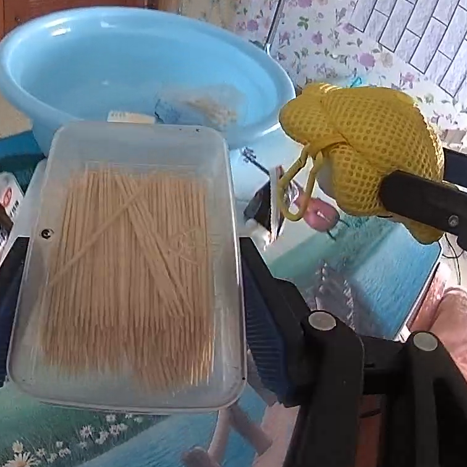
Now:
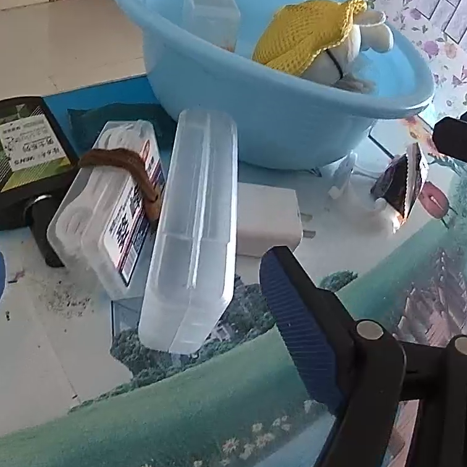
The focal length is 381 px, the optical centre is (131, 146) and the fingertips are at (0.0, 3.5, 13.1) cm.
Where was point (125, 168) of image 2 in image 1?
out of view
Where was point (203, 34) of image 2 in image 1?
[56, 101]
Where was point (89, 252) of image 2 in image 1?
out of view
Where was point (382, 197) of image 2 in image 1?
[253, 218]
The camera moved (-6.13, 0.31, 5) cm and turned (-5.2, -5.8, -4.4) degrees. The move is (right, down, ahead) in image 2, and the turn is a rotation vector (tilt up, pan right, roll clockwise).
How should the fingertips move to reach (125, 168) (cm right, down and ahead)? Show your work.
Match in image 1: out of view, so can't triangulate
Depth by eye ≈ 16.8 cm
Right of the camera = (x - centre x) × depth / focal length = (125 - 131) × 16.8 / 381 = -0.3 cm
Down from the camera = (y - centre y) × depth / focal length = (168 - 146) × 16.8 / 381 = 1.0 cm
Offset = (right, down, depth) - fingertips = (-0.3, 1.0, 16.8) - (0.0, 3.5, 13.1) = (-0.3, -2.5, 3.7) cm
Between the fingers? no
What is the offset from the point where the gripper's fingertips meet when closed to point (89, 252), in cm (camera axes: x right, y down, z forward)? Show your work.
Match in image 1: out of view, so can't triangulate
Depth by eye ≈ 14.8 cm
Right of the camera ≈ -1.7 cm
Down from the camera ≈ 4.3 cm
Offset = (right, down, depth) - fingertips = (-1.7, 4.3, 14.8) - (0.0, 3.5, 13.1) = (-1.7, 0.8, 1.7) cm
Between the fingers? maybe
